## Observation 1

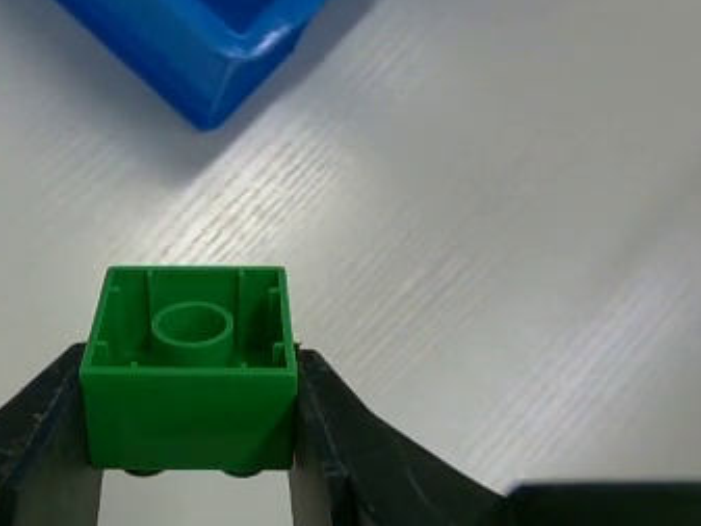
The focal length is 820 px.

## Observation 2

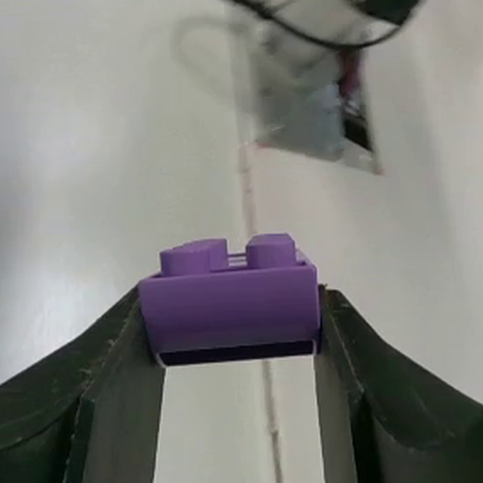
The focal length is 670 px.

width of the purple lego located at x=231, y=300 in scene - 3.3 centimetres
